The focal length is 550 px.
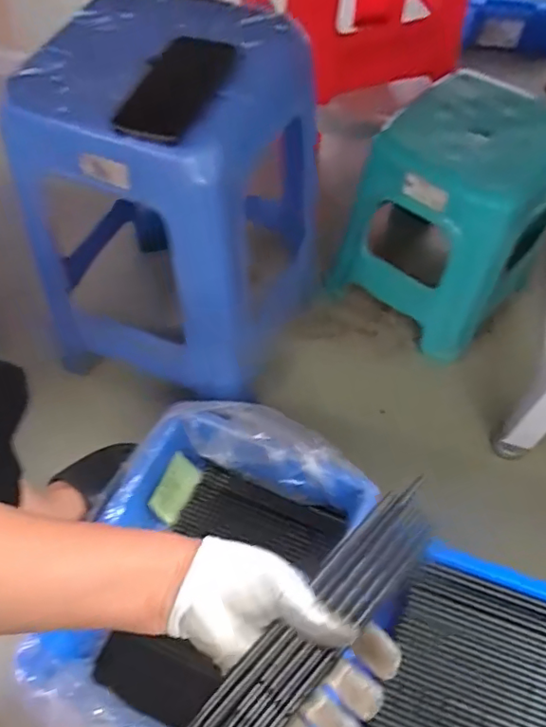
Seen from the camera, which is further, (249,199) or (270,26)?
(249,199)

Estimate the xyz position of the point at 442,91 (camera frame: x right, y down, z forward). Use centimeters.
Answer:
(23.3, -36.4, 90.7)

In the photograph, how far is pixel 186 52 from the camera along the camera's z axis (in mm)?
668

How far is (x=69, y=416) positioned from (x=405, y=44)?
0.97 m

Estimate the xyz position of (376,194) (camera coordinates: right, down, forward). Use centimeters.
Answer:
(14.5, -22.7, 88.6)

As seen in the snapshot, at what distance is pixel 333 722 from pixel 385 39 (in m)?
1.24

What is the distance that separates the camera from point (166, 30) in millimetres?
707

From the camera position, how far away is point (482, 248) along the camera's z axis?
857 millimetres

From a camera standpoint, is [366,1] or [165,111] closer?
[165,111]

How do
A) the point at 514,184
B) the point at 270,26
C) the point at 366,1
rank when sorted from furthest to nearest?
the point at 366,1 → the point at 514,184 → the point at 270,26

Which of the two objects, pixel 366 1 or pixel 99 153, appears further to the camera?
pixel 366 1

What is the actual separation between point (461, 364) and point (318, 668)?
761 millimetres

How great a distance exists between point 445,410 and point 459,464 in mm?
95

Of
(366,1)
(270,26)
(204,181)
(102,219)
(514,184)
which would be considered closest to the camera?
(204,181)

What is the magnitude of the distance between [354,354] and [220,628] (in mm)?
706

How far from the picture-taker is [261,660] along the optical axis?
13.03 inches

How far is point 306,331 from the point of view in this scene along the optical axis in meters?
0.97

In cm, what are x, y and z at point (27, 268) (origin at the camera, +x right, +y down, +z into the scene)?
(-49.7, -17.6, 114.4)

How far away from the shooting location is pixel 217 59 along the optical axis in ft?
2.17

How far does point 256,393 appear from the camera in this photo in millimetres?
871

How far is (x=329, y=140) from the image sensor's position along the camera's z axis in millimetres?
1177

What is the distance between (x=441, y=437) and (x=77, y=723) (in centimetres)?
68.6

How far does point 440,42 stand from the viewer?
1.28 meters
